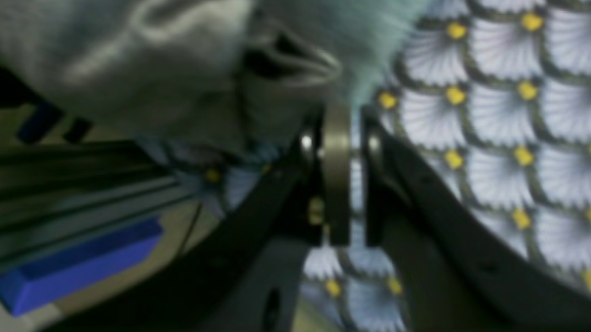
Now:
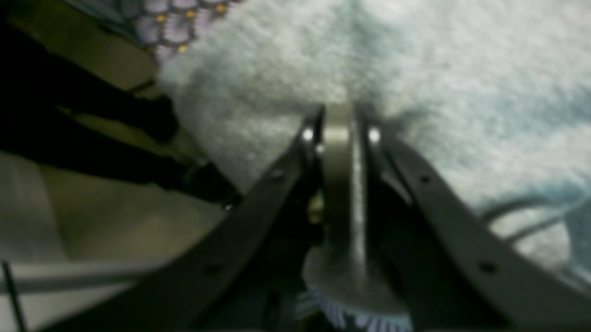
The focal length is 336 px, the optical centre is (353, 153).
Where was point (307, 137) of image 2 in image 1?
on the gripper
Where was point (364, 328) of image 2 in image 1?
[184, 160]
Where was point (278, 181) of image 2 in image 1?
on the gripper
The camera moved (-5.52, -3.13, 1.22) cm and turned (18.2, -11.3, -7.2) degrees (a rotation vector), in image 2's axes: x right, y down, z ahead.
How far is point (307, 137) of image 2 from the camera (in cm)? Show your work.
Match in image 1: it moves with the camera, so can't triangulate
Depth by eye ≈ 10.3 cm
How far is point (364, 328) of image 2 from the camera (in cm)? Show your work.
Match in image 1: (184, 160)
Lens distortion: small
Corrected for the turn = (184, 160) rotated by (-18.2, 11.3, 7.2) degrees = (249, 249)
Parallax in x = 249 - 364 = -115 px
Pixels from centre = 249 - 353 = -104 px
Depth = (focal length · move right - pixels from centre · move ahead) / parallax = (336 · (-5.52) - (-104) · 1.22) / (-115) = (-1854.72 - (-126.88)) / (-115) = -1727.84 / (-115) = 15.0 cm
